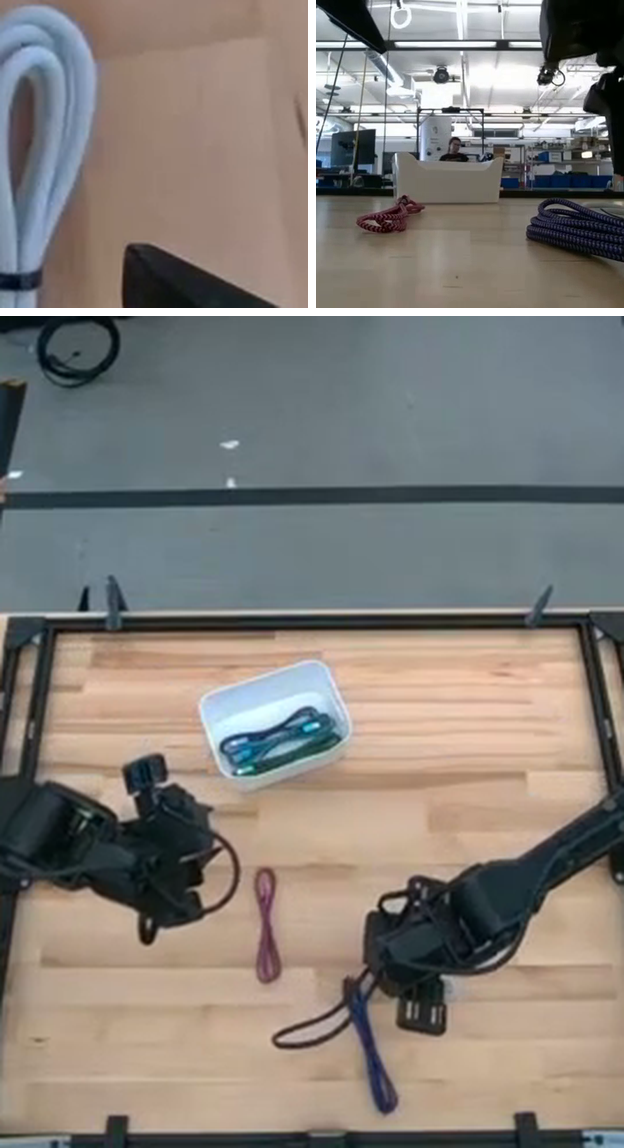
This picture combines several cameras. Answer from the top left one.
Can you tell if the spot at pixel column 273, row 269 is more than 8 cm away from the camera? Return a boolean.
True
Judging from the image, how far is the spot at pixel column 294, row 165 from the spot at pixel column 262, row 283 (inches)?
1.0 in
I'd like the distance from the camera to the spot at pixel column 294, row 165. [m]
0.159 m
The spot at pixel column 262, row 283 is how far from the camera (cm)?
16.1 cm
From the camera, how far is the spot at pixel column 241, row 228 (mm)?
159 mm
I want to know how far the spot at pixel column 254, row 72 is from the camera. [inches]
6.1 in
